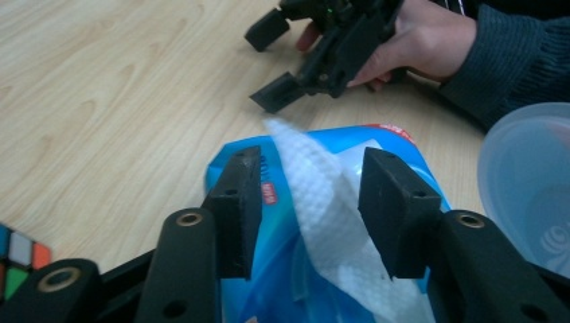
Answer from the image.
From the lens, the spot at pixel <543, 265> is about 4.0 in away.
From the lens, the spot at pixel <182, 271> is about 2.2 in away.
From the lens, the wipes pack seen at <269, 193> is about 5.4 in away.
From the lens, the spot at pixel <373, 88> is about 10.9 in away.
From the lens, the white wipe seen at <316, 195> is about 4.1 in away.
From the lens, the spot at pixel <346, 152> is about 4.9 in away.
